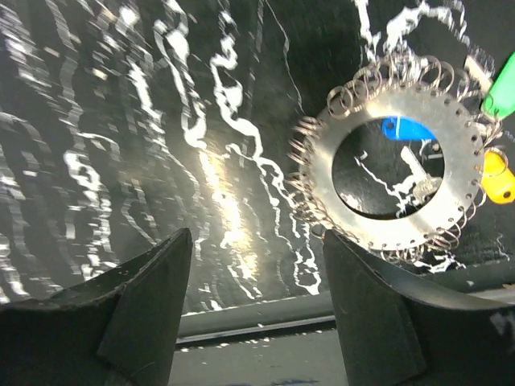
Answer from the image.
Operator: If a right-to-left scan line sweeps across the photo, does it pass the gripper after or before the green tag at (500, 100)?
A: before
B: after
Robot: B: after
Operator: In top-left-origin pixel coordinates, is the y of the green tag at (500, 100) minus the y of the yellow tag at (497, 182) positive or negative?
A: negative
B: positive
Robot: A: negative
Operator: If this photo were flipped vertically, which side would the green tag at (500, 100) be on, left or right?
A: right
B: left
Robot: A: right
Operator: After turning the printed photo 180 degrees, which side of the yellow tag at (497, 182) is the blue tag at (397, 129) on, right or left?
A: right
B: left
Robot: A: right
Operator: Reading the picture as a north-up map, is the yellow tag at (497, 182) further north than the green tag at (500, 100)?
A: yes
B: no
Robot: B: no
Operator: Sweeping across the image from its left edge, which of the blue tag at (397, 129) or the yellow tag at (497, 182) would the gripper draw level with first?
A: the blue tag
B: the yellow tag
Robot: A: the blue tag
